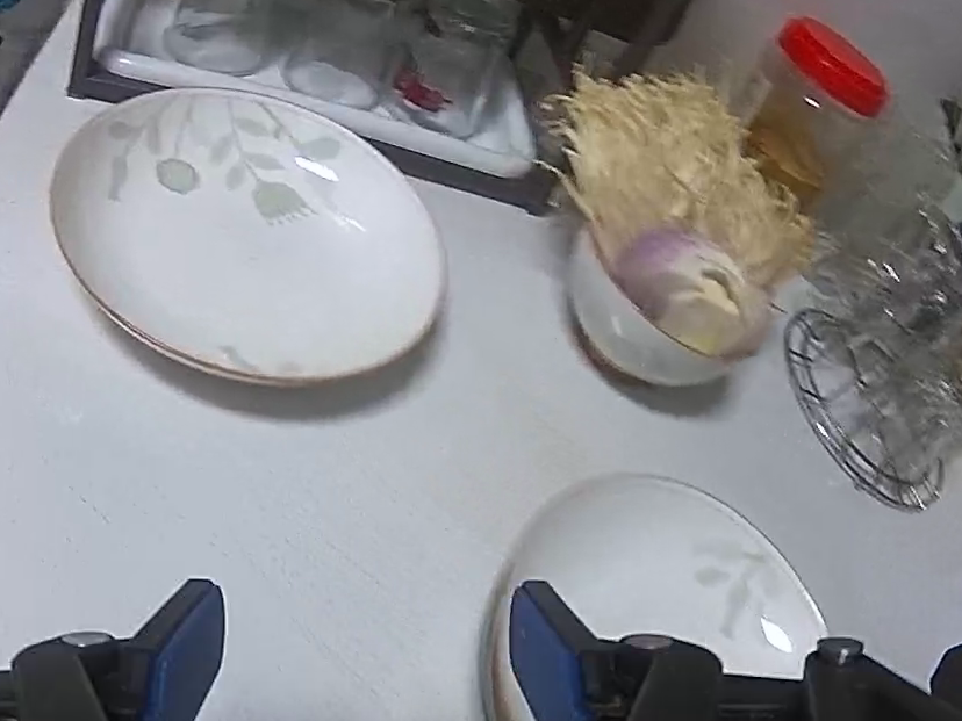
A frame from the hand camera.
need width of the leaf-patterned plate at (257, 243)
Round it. 18 centimetres
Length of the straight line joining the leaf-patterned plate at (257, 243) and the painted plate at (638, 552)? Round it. 23 centimetres
